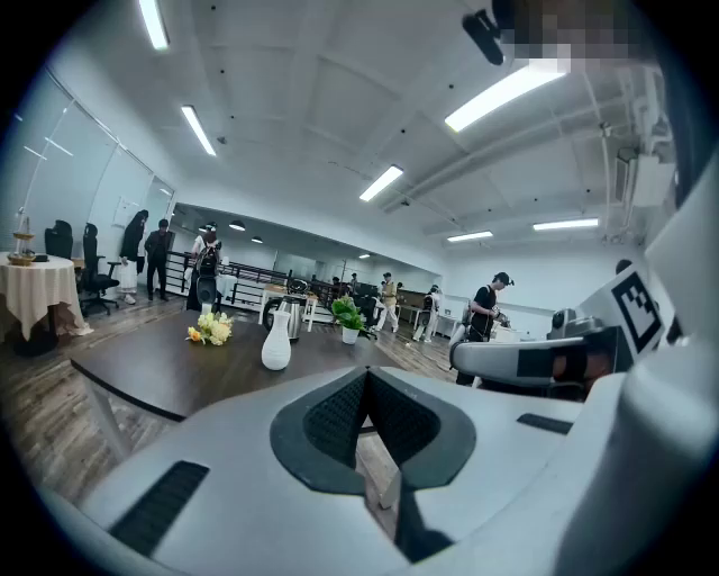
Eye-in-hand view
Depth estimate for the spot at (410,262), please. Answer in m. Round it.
5.01 m
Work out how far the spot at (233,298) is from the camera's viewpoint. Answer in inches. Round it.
127 in
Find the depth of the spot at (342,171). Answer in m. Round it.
3.37 m
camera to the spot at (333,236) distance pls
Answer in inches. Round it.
159 in
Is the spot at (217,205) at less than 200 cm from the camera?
no
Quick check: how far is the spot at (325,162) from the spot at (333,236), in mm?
1707 mm
